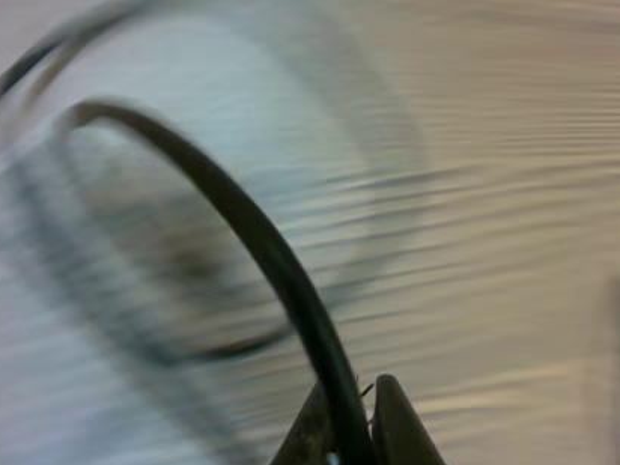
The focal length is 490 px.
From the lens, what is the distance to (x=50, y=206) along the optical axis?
0.718ft

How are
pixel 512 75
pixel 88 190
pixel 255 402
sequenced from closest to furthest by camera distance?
1. pixel 88 190
2. pixel 255 402
3. pixel 512 75

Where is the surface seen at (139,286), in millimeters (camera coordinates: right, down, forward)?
(-75, 24, 228)

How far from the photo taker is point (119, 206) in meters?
0.225

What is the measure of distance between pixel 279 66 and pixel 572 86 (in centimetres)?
17.6

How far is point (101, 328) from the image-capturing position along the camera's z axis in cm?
22.6

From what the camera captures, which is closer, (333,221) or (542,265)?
(333,221)

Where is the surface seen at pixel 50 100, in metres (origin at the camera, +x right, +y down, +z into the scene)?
(-0.108, -0.056, 0.217)

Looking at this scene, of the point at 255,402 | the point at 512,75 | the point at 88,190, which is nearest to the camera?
the point at 88,190

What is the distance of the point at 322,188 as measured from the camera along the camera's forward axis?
24.4cm

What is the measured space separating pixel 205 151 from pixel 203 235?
3.9 cm

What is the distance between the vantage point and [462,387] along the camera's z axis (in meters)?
0.267

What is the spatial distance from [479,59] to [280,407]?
21.2cm

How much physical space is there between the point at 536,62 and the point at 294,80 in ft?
0.472

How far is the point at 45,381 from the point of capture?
0.222 metres

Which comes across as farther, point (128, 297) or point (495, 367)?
point (495, 367)

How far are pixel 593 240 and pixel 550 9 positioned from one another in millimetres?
141

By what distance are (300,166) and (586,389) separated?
224mm

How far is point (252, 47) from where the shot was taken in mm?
233

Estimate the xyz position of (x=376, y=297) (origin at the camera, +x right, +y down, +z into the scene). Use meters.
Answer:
(0.035, 0.034, 0.253)

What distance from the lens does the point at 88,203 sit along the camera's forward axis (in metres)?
0.222

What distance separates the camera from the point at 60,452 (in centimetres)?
22.5

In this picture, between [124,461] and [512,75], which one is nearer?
[124,461]
